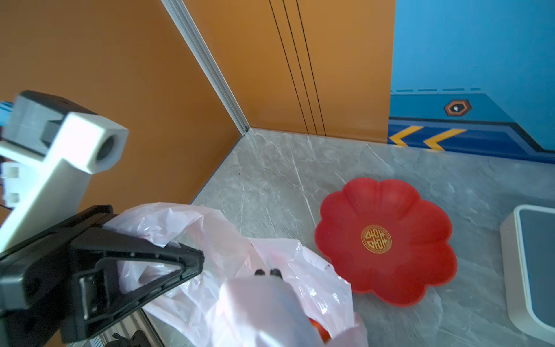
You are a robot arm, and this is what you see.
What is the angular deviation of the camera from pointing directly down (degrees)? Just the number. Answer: 44
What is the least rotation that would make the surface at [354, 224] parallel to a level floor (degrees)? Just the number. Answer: 5
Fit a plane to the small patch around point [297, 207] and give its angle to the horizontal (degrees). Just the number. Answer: 0
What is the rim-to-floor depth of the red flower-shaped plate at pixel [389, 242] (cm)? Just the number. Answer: 4.9
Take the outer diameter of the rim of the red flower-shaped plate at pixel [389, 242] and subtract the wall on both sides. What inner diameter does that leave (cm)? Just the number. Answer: 23.2
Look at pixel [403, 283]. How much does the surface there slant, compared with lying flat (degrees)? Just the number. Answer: 45
